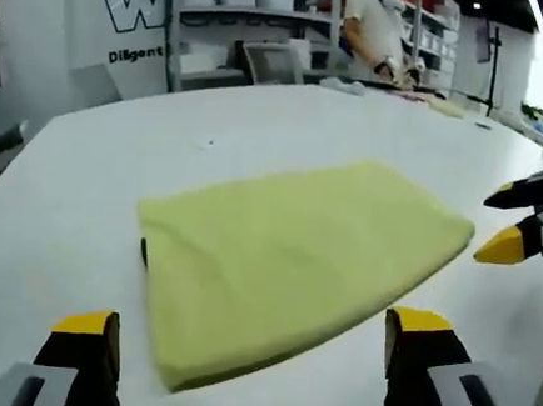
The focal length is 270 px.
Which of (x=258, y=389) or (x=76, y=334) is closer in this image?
(x=76, y=334)

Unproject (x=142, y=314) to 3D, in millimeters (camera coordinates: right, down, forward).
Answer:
(-98, 87, 175)

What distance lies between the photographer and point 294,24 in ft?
8.256

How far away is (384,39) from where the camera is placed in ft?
3.971

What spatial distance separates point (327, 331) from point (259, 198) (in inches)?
7.13

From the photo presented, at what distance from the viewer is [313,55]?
2665 millimetres

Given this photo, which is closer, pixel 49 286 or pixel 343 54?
pixel 49 286

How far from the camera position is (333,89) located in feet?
3.632

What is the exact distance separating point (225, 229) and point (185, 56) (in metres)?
1.937

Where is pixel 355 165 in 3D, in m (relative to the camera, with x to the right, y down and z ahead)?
(0.138, -0.060, 0.414)

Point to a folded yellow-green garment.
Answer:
(290, 252)

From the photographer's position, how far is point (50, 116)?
1.574 m

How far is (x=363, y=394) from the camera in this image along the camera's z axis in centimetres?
13.4

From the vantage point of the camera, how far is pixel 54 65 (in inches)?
55.11

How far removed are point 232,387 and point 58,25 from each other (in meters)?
2.537

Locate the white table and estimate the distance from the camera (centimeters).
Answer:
(96, 184), 33.2 centimeters

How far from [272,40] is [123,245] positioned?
291.5 centimetres

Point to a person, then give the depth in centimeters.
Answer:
(378,21), 117.3 centimeters

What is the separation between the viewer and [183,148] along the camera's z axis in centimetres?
44.7

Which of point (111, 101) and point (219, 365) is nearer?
point (219, 365)
